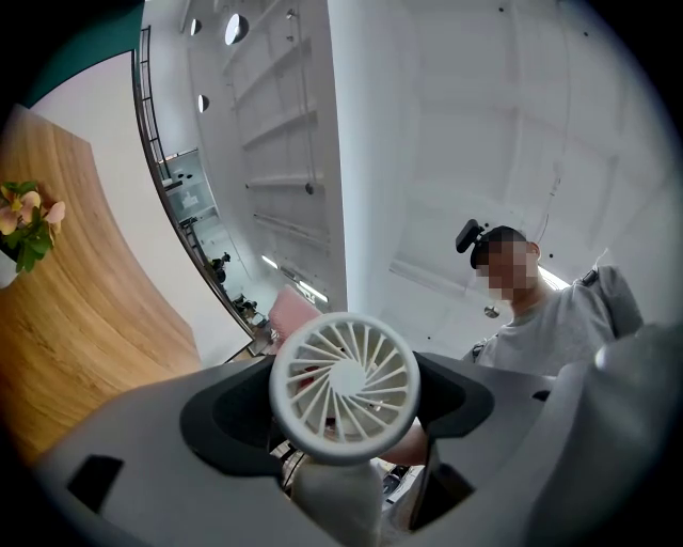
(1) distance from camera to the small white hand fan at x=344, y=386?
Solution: About 6.9 cm from the camera.
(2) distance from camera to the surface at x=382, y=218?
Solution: About 208.3 cm from the camera.
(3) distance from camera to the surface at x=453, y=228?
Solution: About 209.4 cm from the camera.
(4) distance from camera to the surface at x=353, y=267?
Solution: About 202.7 cm from the camera.
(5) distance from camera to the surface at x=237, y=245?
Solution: About 541.5 cm from the camera.
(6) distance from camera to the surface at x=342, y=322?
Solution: About 8.5 cm from the camera.
